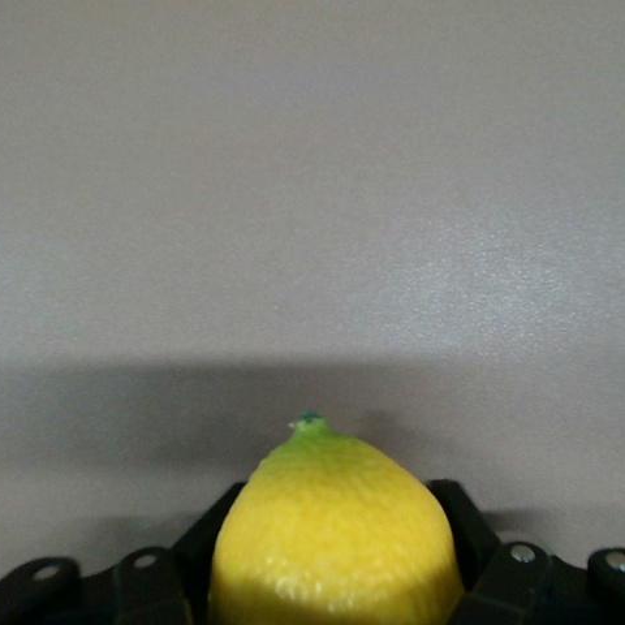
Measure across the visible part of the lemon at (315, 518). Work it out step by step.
True size ≈ 4.9 cm
Edges: (225, 518), (445, 518)
Size in the image = 445 − 225 = 220 px
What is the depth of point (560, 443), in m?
0.151
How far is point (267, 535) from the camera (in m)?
0.100
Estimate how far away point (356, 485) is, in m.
0.108
